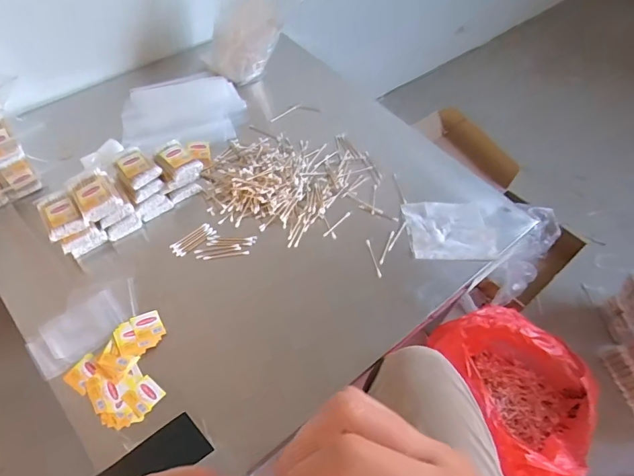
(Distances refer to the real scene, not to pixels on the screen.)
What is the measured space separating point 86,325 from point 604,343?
1215 mm

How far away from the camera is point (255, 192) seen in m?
0.749

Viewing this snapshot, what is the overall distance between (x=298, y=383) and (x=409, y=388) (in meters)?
0.273

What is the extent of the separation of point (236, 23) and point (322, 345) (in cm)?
61.5

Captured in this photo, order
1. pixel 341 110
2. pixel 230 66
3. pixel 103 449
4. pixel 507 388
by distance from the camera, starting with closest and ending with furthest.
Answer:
1. pixel 103 449
2. pixel 230 66
3. pixel 507 388
4. pixel 341 110

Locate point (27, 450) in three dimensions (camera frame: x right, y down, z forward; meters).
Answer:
(-0.685, 0.503, 0.992)

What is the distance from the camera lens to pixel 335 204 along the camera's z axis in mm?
787

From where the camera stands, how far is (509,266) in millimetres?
1091

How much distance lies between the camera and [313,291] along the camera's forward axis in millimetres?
801

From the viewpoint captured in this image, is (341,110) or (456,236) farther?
(341,110)

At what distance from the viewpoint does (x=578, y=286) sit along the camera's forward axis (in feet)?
4.296

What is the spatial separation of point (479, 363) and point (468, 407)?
58.3cm

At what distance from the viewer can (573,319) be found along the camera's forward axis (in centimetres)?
124.9

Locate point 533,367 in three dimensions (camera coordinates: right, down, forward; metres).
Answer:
(0.494, 0.298, 1.061)

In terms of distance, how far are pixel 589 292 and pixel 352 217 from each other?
2.869 ft

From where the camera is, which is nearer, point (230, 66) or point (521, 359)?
point (230, 66)

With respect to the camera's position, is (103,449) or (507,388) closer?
(103,449)

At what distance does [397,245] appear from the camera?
2.458 ft

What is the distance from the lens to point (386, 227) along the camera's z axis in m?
0.769

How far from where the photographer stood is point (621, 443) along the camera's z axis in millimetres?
1105

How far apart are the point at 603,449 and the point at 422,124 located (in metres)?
1.050

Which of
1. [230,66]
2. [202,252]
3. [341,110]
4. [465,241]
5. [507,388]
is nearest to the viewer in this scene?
[202,252]

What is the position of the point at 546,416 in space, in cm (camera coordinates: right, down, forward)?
(50.7, 39.7, 102.1)
